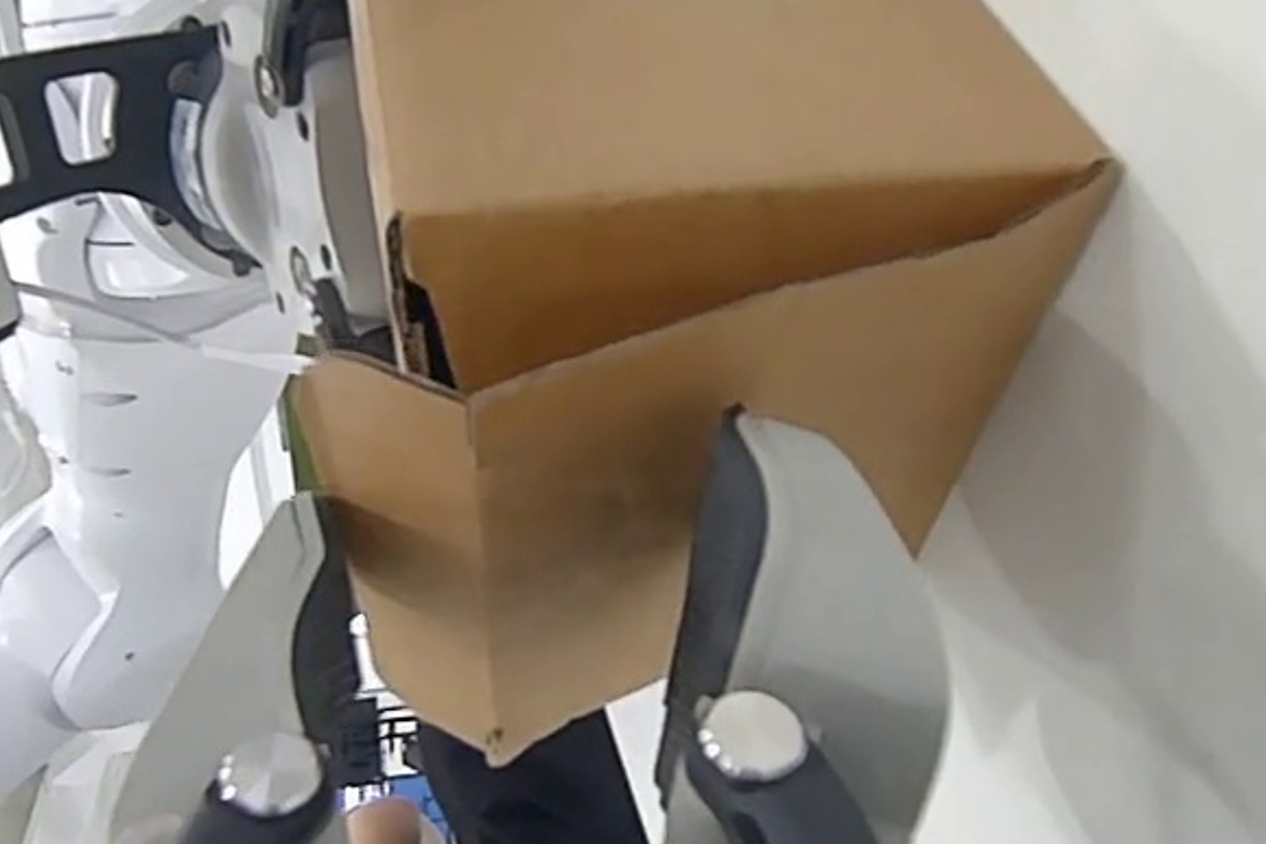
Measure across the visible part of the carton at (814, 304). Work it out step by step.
Physical size ~ 7.4 cm
Edges: (394, 326), (1056, 292)
Size in the image = sqrt((1056 - 394)**2 + (326 - 292)**2) = 663 px
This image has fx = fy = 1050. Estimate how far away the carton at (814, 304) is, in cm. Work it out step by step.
Distance from the camera = focal length * physical size / size in the image = 1050 * 7.4 / 663 = 11.7 cm
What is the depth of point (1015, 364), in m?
0.127
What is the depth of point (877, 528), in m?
0.099
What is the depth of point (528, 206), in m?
0.104
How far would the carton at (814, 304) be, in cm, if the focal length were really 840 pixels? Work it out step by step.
Distance from the camera = focal length * physical size / size in the image = 840 * 7.4 / 663 = 9.4 cm
